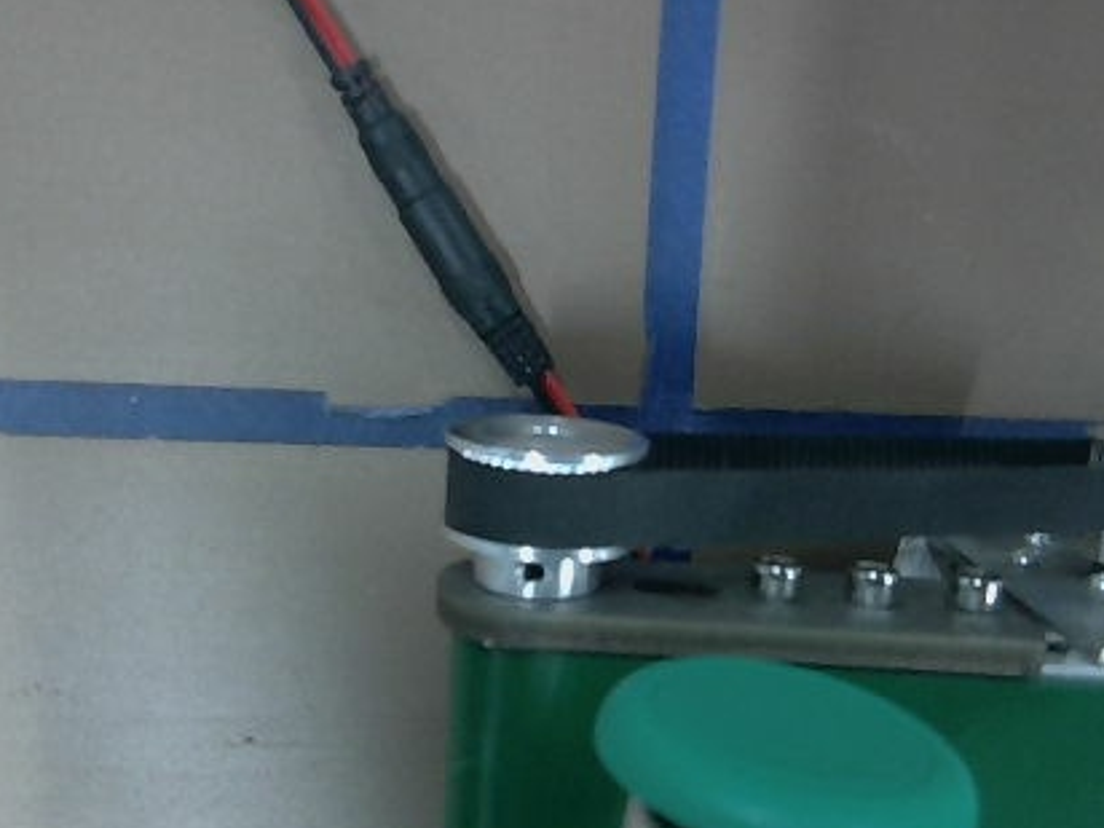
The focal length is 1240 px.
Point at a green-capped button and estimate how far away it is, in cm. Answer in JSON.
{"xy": [783, 765], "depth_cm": 13.4}
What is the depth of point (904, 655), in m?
0.167
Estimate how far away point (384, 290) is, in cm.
22.2
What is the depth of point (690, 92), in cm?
21.5
